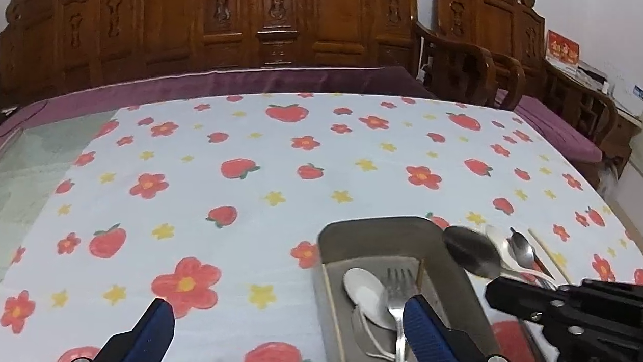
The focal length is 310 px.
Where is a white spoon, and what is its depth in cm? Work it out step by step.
Location: (367, 292)
Edge pixels: (359, 309), (385, 290)
Apparent size = √((385 − 359)² + (309 − 290)²) = 32 px
Real size ≈ 2.7 cm
Depth = focal length × real size ÷ apparent size = 310 × 2.7 ÷ 32 = 26.2 cm
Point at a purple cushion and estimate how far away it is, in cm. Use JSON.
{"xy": [532, 111], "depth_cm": 95.8}
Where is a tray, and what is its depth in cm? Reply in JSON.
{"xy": [373, 244], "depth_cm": 29.5}
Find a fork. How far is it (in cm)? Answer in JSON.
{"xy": [401, 288], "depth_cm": 25.0}
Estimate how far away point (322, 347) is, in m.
0.241
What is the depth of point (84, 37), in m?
1.019
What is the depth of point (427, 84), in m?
1.030
